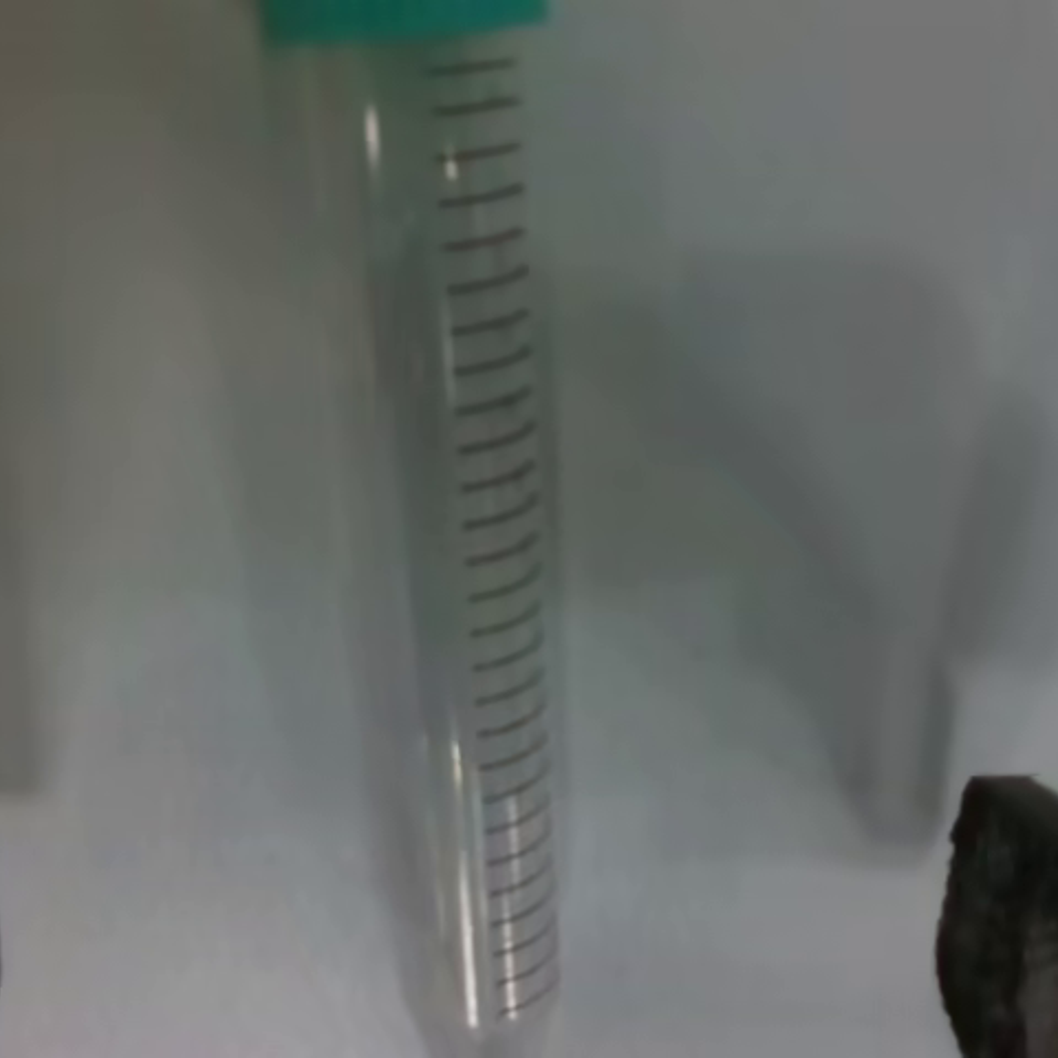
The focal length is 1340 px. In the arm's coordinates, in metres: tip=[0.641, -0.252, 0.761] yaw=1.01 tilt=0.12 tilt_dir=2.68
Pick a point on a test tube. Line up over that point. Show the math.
Test tube: pixel (457, 508)
Spot straight below the gripper: (449, 782)
Offset right in the image ~ -0.001 m
Offset up in the image ~ 0.029 m
Image right, in the arm's axes = (cos(yaw), sin(yaw)) = (cos(1.01), sin(1.01)) = (0.532, 0.847)
Image up, in the arm's axes = (-sin(yaw), cos(yaw)) = (-0.847, 0.532)
Move = offset right * image right + offset up * image up = -0.001 * (0.532, 0.847) + 0.029 * (-0.847, 0.532) = (-0.025, 0.015) m
Goal = tip + move = (0.641, -0.252) + (-0.025, 0.015) = (0.616, -0.237) m
Distance to move = sqrt((-0.025)**2 + 0.015**2) = 0.029 m
Lined up to begin with (within 0.02 m)? 0.029 >= 0.02, so no
